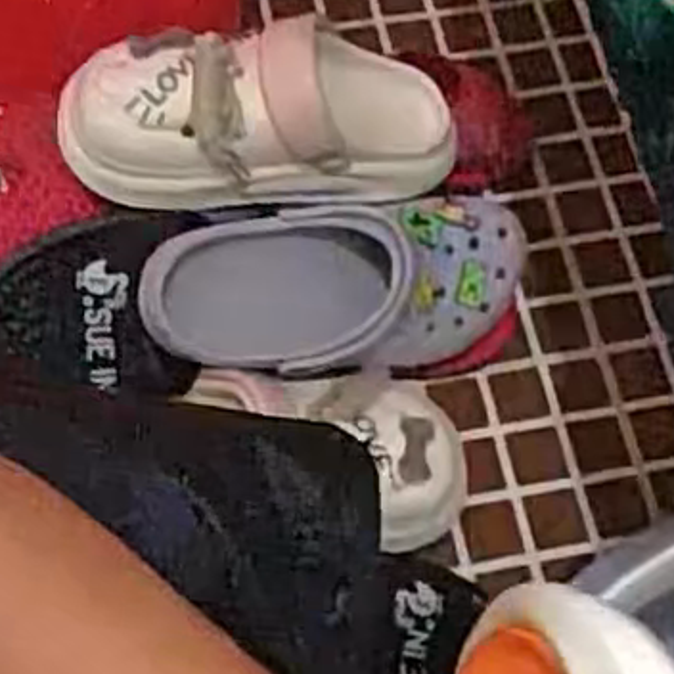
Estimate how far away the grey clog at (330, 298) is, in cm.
75.6
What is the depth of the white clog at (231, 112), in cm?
78.0
